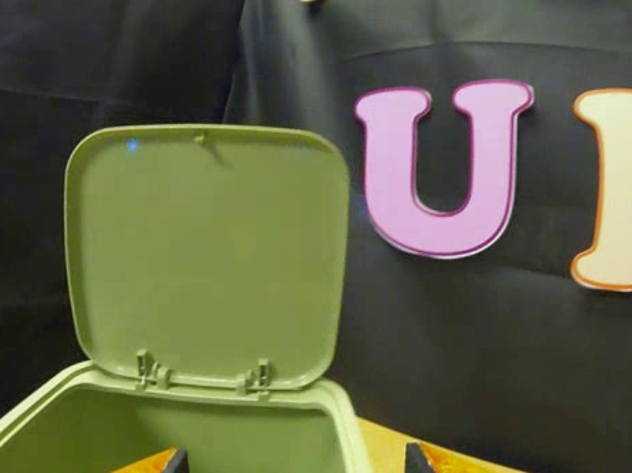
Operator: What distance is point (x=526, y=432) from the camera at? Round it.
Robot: It's 0.54 m away.
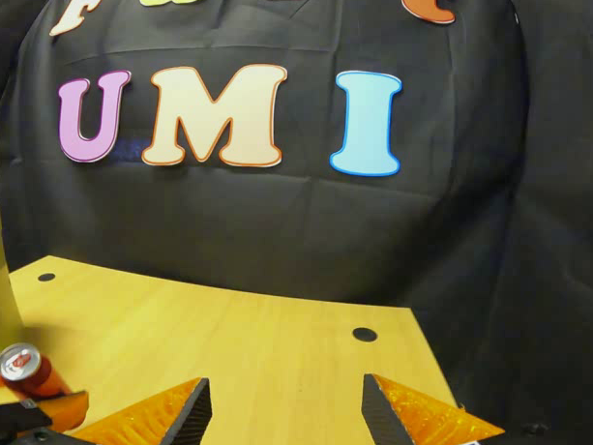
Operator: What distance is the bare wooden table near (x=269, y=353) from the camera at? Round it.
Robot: It's 0.50 m away.
